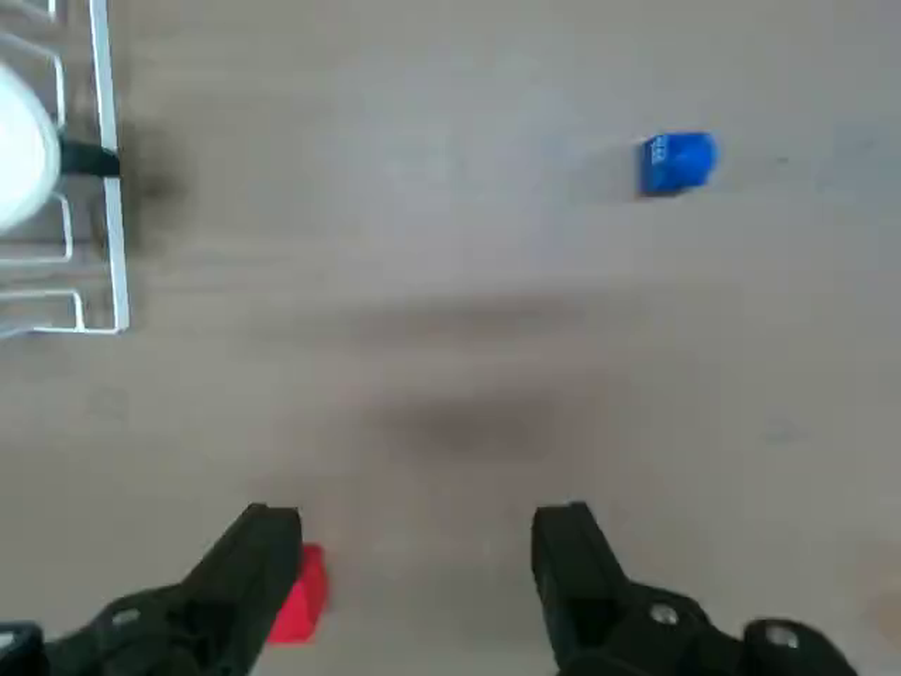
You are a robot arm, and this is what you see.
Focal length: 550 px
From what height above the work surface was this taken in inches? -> The camera is at 14.9 inches.
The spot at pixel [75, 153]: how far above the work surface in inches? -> Its height is 3.4 inches.
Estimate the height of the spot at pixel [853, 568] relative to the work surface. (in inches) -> It's 0.0 inches up.
